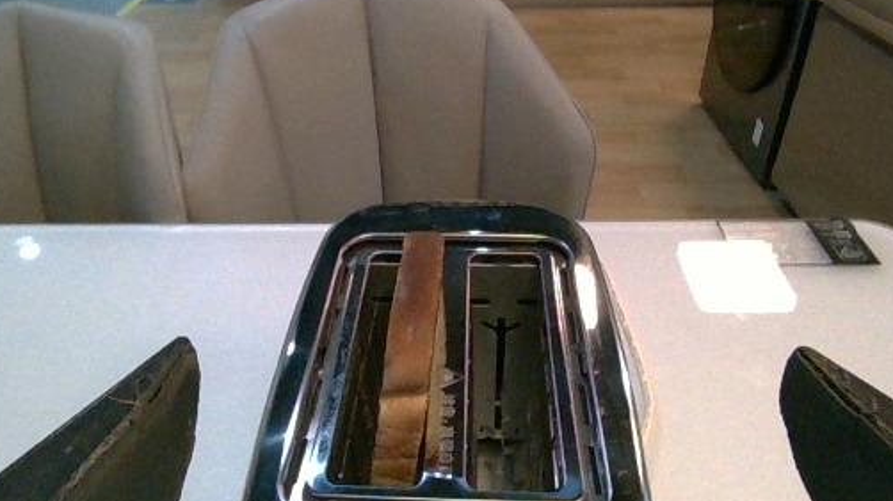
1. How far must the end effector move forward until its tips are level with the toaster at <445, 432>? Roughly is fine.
Approx. 12 centimetres.
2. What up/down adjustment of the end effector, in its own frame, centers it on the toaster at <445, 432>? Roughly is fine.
14 centimetres down.
